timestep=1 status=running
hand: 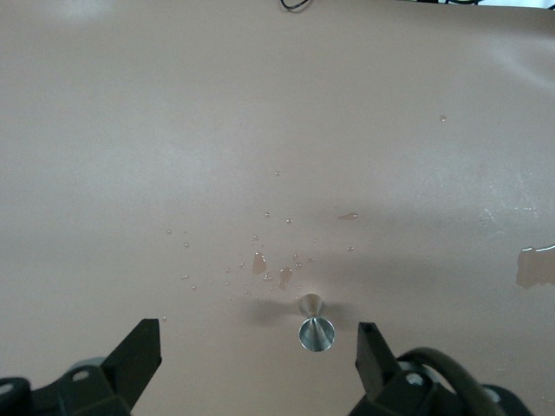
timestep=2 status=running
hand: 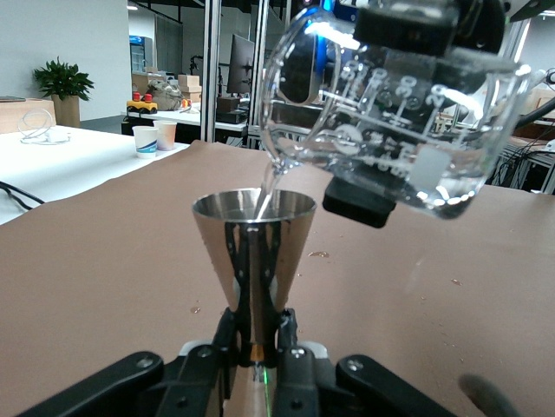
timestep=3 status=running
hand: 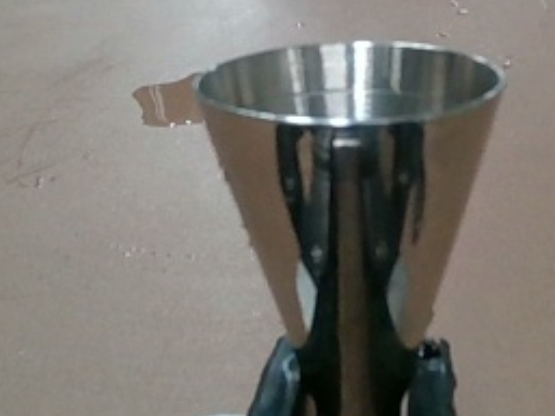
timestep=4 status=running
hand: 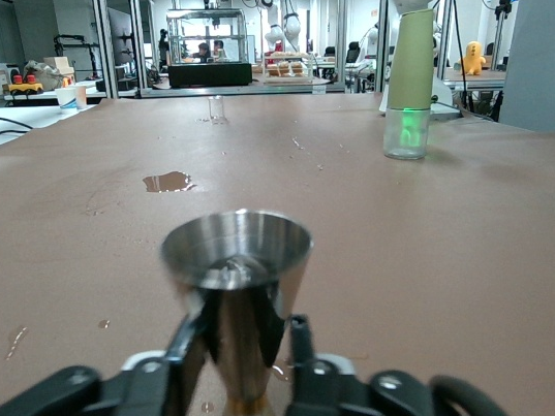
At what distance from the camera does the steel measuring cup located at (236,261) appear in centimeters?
13.8 cm

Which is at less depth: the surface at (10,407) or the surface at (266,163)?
The surface at (10,407)

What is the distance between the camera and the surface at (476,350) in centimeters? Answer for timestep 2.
36.0 cm

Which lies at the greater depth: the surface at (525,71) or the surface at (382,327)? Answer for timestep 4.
The surface at (525,71)

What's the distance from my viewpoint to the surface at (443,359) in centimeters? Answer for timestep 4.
24.2 cm

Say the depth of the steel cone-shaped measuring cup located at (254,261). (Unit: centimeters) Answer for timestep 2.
11.4 cm

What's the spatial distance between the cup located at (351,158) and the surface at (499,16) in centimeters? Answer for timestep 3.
67.1 cm

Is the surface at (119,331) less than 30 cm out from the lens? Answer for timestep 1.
Nope

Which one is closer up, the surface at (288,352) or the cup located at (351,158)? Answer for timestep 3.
The cup located at (351,158)

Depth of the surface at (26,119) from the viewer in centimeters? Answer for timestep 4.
127.3 cm

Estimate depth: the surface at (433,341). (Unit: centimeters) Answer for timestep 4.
25.7 cm

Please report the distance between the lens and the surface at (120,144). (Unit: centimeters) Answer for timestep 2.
109.3 cm

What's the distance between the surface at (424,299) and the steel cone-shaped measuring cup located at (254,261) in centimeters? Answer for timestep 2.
39.6 cm

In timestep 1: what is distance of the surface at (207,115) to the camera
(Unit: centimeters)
54.2 cm

